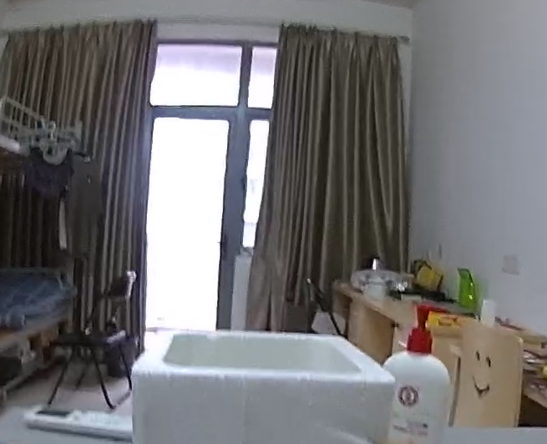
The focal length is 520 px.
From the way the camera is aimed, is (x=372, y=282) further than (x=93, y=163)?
No

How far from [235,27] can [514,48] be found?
7.663 feet

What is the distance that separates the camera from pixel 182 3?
3.930 meters

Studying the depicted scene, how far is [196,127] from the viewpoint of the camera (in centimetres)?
404.8

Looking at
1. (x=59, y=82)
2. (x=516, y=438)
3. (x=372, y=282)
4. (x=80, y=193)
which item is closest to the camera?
(x=516, y=438)

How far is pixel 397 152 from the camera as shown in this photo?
3.884 metres

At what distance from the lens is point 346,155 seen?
12.698ft

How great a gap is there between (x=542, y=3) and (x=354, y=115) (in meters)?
1.998

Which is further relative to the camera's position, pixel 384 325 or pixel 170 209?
pixel 170 209

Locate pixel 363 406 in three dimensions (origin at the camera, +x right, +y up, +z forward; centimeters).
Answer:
(6.0, -11.9, 31.8)

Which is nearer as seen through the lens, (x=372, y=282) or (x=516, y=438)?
(x=516, y=438)

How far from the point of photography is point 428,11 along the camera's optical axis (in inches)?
141.73

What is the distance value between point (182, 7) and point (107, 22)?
603 mm

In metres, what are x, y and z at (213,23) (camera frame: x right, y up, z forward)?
(-0.475, 1.650, 3.982)

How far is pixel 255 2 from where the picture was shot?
13.007 ft

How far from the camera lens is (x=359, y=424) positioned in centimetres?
31.7

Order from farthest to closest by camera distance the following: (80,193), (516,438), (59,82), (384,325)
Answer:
1. (59,82)
2. (80,193)
3. (384,325)
4. (516,438)

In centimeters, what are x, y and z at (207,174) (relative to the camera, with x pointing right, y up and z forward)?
(-50.9, 38.8, 402.7)

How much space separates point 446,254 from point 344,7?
7.446 ft

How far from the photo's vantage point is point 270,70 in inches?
160.76

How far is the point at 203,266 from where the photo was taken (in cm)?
397.1

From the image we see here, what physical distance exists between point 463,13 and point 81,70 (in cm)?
277.5

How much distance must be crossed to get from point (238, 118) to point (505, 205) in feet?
7.600
